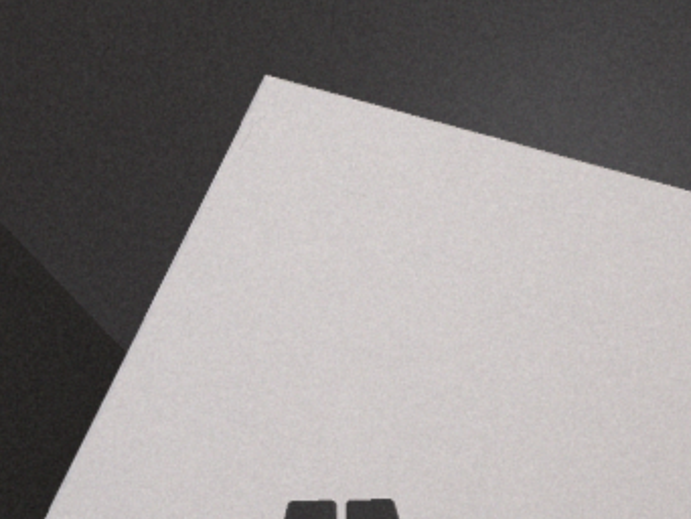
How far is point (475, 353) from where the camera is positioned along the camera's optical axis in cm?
20.8

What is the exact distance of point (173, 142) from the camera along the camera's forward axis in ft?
3.494

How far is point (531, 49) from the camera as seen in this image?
3.601 ft

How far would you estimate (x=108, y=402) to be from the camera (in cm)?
20.7

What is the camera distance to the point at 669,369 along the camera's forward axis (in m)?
0.204

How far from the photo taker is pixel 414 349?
0.209 metres

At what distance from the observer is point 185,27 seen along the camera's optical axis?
1144mm

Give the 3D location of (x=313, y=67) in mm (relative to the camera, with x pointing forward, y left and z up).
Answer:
(1104, 45, 264)

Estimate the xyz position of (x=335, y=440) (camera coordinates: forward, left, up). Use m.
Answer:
(0.201, 0.003, -0.044)

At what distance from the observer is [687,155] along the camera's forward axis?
3.345 ft

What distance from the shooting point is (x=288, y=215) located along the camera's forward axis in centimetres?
22.7
